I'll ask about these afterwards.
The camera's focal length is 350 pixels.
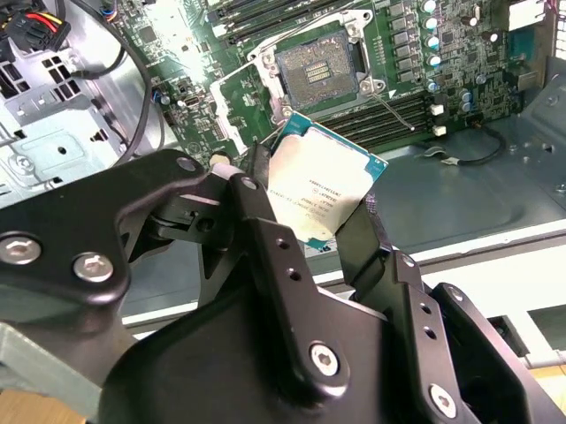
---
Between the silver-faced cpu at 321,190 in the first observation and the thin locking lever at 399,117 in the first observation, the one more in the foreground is the silver-faced cpu.
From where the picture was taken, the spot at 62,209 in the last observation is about 71 millimeters away.
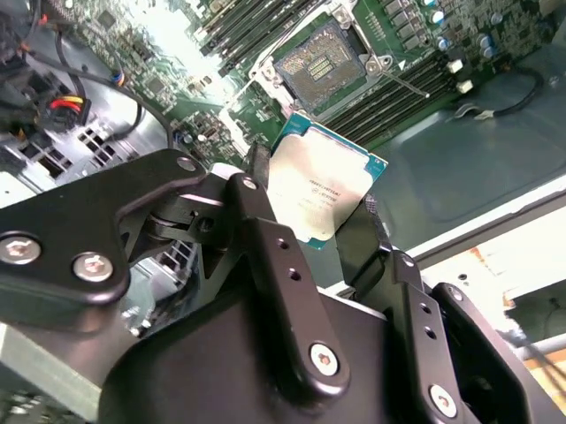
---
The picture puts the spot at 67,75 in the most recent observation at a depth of 287 millimeters.
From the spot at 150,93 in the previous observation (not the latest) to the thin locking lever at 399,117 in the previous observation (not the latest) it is 215 millimeters.
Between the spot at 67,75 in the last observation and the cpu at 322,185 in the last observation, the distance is 262 millimeters.
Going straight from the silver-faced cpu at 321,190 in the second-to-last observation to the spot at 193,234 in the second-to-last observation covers 59 millimeters.
